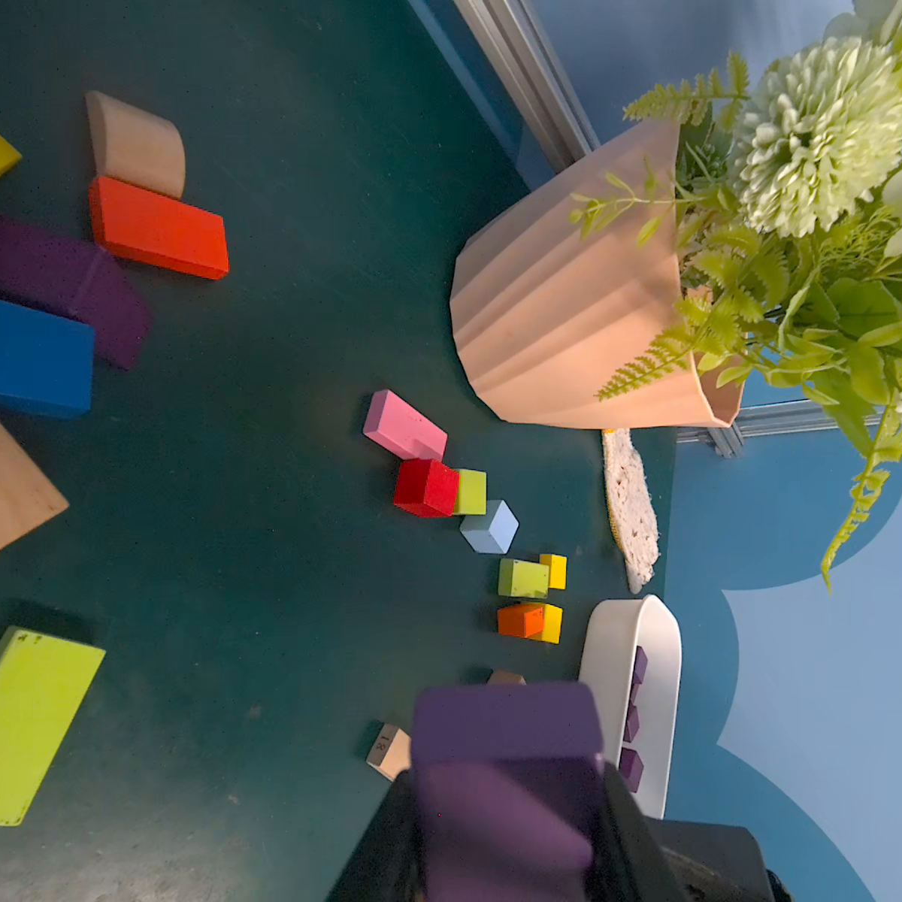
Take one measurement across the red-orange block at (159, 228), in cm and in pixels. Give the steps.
Actual span: about 2.9 cm
Endpoints: (148, 263), (169, 198)
Span in pixels = sqrt((169 - 148)^2 + (263 - 198)^2) = 68 px
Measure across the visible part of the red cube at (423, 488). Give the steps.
Actual span: about 4.1 cm
Endpoints: (396, 483), (457, 494)
Span in pixels = sqrt((457 - 396)^2 + (494 - 483)^2) = 62 px
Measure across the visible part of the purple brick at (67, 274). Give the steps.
Actual span: about 2.9 cm
Endpoints: (46, 312), (86, 242)
Span in pixels = sqrt((86 - 46)^2 + (312 - 242)^2) = 81 px
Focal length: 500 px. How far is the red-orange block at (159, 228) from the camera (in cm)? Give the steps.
Depth = focal length * actual span / span in pixels = 500 * 2.9 / 68 = 21.3 cm
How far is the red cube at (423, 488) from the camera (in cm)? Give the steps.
Depth = focal length * actual span / span in pixels = 500 * 4.1 / 62 = 33.1 cm
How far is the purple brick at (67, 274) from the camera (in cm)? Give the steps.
Depth = focal length * actual span / span in pixels = 500 * 2.9 / 81 = 17.9 cm
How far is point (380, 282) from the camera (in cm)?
33.5
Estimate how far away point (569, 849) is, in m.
0.080
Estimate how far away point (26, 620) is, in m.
0.193
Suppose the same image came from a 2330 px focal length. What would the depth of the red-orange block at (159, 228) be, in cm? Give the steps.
Depth = focal length * actual span / span in pixels = 2330 * 2.9 / 68 = 99.4 cm
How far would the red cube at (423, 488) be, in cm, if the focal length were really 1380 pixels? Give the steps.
Depth = focal length * actual span / span in pixels = 1380 * 4.1 / 62 = 91.3 cm
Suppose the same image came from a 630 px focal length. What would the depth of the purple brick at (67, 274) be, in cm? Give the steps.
Depth = focal length * actual span / span in pixels = 630 * 2.9 / 81 = 22.6 cm
